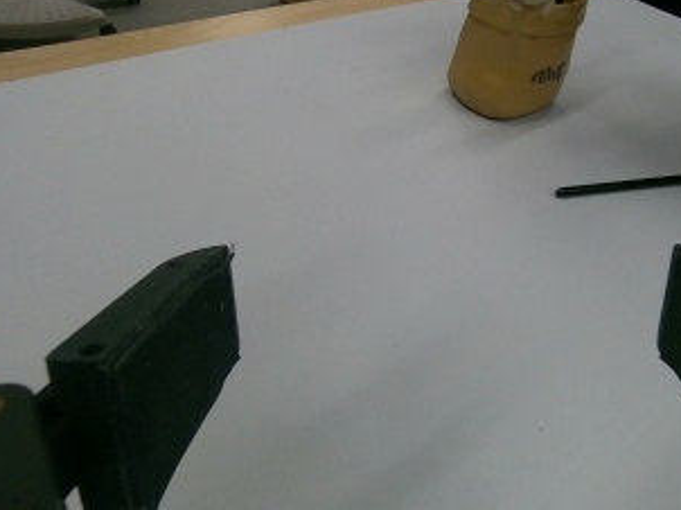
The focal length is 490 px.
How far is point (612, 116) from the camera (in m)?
0.361
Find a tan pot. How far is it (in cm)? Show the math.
Position in the image: (515, 46)
Endpoints: (462, 26), (569, 61)
Span in the image = sqrt((569 - 462)**2 + (61 - 26)**2) = 113 px
Physical span ~ 7.6 cm
Distance from the camera = focal length * physical span / span in the image = 490 * 7.6 / 113 = 33.0 cm
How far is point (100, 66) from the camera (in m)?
0.347
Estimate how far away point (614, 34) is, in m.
0.475
